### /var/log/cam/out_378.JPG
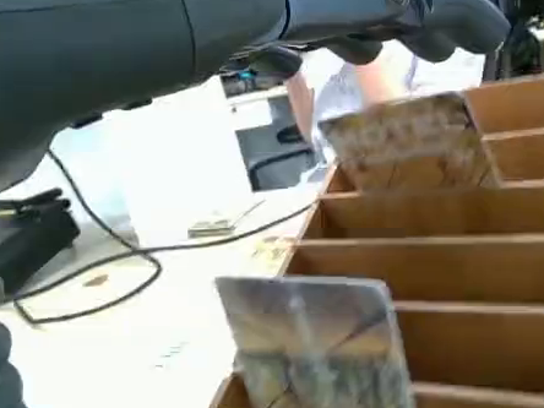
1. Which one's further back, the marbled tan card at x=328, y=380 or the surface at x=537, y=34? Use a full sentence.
Of the marbled tan card at x=328, y=380 and the surface at x=537, y=34, the more remote from the camera is the surface at x=537, y=34.
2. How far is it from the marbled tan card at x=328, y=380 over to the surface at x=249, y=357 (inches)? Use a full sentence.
The segment joining the marbled tan card at x=328, y=380 and the surface at x=249, y=357 has a length of 1.0 inches.
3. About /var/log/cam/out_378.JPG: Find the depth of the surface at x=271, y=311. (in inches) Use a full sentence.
The surface at x=271, y=311 appears at a camera distance of 5.5 inches.
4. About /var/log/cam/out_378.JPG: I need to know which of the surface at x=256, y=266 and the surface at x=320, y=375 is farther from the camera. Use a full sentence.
Measured from the camera, the farther of the surface at x=256, y=266 and the surface at x=320, y=375 is the surface at x=256, y=266.
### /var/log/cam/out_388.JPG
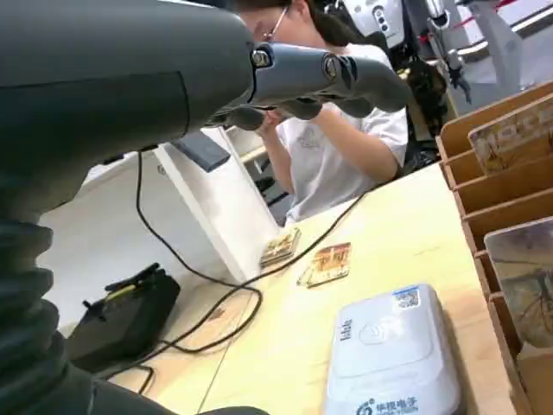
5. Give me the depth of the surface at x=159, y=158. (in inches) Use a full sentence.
From the viewpoint of this photo, the surface at x=159, y=158 is 18.3 inches away.
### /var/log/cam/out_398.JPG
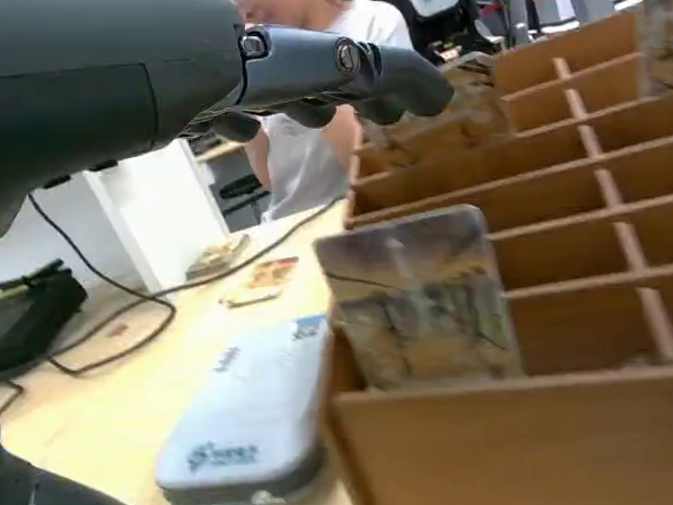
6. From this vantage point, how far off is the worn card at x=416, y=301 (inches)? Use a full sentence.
The camera is separated from the worn card at x=416, y=301 by 6.2 inches.
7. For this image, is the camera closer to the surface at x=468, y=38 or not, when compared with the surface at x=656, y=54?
no
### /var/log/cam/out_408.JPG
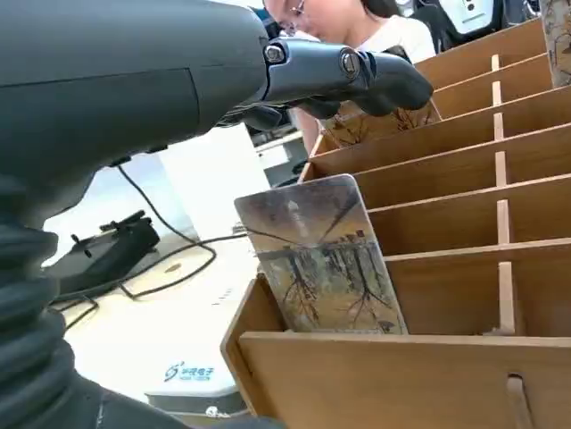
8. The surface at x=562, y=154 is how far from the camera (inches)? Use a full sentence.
The estimated depth of the surface at x=562, y=154 from the camera is 4.6 inches.
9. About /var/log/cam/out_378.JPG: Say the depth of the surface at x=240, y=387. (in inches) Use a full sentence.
Seen from the camera, the surface at x=240, y=387 lies at a depth of 6.4 inches.
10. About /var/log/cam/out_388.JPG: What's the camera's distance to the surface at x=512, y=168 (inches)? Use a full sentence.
By my estimate, the surface at x=512, y=168 is 8.0 inches from the camera.
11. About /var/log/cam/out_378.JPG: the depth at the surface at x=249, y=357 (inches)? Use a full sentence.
The camera sees the surface at x=249, y=357 at a depth of 6.0 inches.
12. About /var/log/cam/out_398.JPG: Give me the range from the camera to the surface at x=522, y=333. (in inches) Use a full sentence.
Looking through the camera, the surface at x=522, y=333 is about 6.1 inches away.
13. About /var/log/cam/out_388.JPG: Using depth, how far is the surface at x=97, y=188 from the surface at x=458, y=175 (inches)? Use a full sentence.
A straight line from the surface at x=97, y=188 to the surface at x=458, y=175 would be 19.3 inches long.
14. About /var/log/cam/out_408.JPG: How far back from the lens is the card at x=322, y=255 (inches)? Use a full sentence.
The card at x=322, y=255 is at a depth of 5.3 inches.
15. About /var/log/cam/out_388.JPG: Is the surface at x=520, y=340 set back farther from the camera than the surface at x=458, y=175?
no
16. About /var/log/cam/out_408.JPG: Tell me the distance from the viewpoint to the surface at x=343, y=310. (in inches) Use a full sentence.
The surface at x=343, y=310 sits 5.5 inches from the camera.
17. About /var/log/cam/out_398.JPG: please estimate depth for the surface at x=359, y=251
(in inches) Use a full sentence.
Measured from the camera, the surface at x=359, y=251 is 6.2 inches away.
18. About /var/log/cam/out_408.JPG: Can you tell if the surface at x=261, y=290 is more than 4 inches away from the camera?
yes
